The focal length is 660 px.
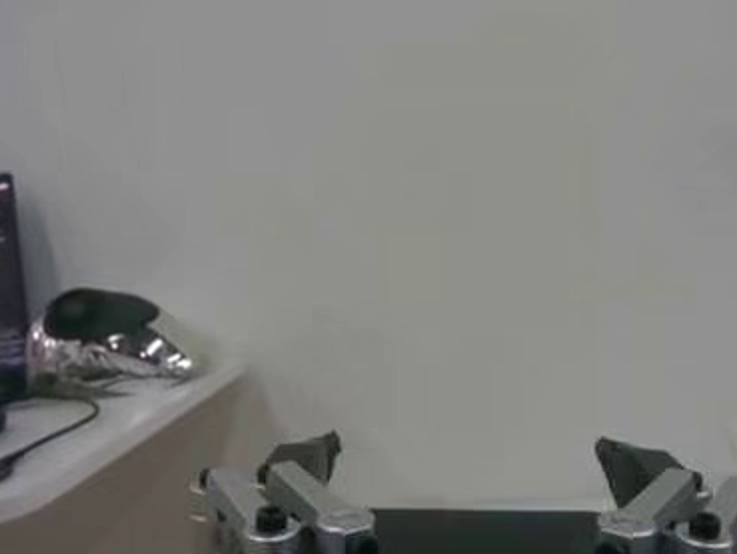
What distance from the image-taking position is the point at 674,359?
667 mm

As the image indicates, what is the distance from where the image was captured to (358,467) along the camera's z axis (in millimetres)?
785

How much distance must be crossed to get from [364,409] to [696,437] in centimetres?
37.2

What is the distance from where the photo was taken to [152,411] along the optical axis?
637 millimetres

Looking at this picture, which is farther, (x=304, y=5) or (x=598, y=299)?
(x=304, y=5)

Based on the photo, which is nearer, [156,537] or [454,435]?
[454,435]

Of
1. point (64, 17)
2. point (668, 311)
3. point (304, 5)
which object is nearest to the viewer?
point (668, 311)

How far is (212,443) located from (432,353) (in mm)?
304

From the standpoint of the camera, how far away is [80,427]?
618 mm

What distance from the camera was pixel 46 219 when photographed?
2.850 feet

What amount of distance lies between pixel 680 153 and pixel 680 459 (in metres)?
0.328

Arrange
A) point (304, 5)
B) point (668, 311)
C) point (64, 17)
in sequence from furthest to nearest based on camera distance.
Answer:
point (64, 17), point (304, 5), point (668, 311)

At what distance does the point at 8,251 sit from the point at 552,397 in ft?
2.230

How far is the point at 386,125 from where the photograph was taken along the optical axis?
0.731m

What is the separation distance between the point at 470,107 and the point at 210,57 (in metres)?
0.309

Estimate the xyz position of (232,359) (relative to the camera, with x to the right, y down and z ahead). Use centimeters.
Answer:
(-16.0, 9.9, 81.4)

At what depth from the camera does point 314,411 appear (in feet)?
2.602

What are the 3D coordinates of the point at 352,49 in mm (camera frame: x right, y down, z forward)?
(-15, -250, 734)

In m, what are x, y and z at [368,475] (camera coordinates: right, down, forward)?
(0.002, 0.235, 0.783)

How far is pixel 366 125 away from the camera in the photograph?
737mm

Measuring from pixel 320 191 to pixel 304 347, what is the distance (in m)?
0.183

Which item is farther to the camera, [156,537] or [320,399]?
[156,537]

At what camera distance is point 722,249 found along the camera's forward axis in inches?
25.19
